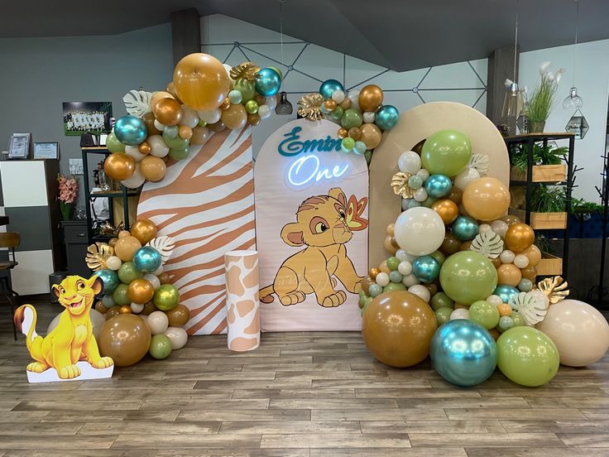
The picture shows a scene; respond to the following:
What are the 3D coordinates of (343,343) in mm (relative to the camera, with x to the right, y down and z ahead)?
(338, 986, 3832)

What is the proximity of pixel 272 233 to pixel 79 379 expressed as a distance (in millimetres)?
1885

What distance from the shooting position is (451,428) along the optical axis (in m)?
2.54

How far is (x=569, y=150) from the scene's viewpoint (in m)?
3.94

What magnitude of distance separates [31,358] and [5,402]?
29.1 inches

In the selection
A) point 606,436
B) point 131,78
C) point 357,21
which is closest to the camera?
point 606,436

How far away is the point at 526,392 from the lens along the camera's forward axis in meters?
2.94

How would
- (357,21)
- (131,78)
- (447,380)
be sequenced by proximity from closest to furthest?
(447,380), (357,21), (131,78)

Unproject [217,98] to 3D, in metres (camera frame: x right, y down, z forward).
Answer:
(-0.66, -0.98, 3.37)

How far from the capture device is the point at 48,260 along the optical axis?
5410mm

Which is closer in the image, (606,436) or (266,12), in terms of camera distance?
(606,436)

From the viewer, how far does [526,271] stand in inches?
138

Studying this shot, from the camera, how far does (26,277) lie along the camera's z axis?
5.34m

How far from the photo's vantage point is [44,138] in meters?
5.99

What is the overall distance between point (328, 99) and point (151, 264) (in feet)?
6.53

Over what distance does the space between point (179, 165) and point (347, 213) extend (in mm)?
1552

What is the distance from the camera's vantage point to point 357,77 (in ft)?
21.4

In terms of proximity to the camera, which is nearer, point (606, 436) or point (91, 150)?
point (606, 436)

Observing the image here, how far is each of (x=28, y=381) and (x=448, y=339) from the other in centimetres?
297

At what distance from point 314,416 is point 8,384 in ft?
7.27

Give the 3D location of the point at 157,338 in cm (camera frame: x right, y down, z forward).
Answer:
(-116, 87, 353)

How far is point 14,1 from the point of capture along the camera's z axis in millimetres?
4641

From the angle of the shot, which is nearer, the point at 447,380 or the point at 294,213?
the point at 447,380
